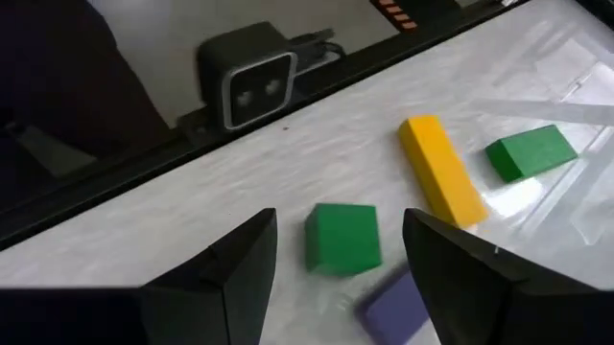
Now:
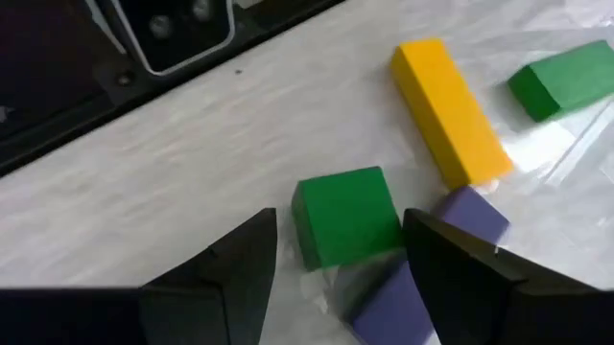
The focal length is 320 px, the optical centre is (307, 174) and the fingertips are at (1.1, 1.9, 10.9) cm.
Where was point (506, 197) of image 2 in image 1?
[486, 236]
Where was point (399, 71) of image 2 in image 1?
[405, 136]
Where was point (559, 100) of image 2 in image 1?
[521, 168]
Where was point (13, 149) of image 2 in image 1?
[121, 177]
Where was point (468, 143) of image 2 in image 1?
[455, 192]
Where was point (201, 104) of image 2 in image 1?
[258, 152]
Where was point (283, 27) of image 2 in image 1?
[320, 95]
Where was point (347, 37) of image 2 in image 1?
[367, 107]
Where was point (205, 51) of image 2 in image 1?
[267, 113]
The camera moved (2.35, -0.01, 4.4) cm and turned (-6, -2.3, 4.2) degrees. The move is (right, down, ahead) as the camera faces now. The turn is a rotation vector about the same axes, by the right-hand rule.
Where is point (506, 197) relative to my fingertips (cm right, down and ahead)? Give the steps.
Match in image 1: (486, 236)
Lens distortion: small
Corrected for the turn = (486, 236) rotated by (6, 2.3, -4.2) degrees = (504, 189)
Disparity in y = 189 - 197 = -8 px, too small to triangulate
Depth ≈ 14.1 cm
Right of the camera = (x - centre x) × depth / focal length = (506 - 307) × 14.1 / 320 = 8.8 cm
Down from the camera = (y - centre y) × depth / focal length = (197 - 174) × 14.1 / 320 = 1.0 cm
Offset = (right, down, depth) - fingertips = (8.8, 1.0, 14.1) - (1.1, 1.9, 10.9) = (7.7, -0.9, 3.2) cm
Between the fingers? no
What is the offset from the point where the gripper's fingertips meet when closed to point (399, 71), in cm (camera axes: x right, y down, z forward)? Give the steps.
Match in image 1: (405, 136)
Lens distortion: small
Corrected for the turn = (405, 136) rotated by (6, 2.3, -4.2) degrees = (417, 93)
Disparity in y = 93 - 71 = 22 px
Pixels from centre = 93 - 174 = -81 px
Depth = (focal length × move down - pixels from centre × move ahead) / disparity = (320 × (-0.01) - (-81) × 4.4) / 22 = (-3.2 - (-356.4)) / 22 = 353.2 / 22 = 16.1 cm
Right of the camera = (x - centre x) × depth / focal length = (399 - 307) × 16.1 / 320 = 4.6 cm
Down from the camera = (y - centre y) × depth / focal length = (71 - 174) × 16.1 / 320 = -5.2 cm
Offset = (right, down, depth) - fingertips = (4.6, -5.2, 16.1) - (1.1, 1.9, 10.9) = (3.5, -7.1, 5.2) cm
Between the fingers? no
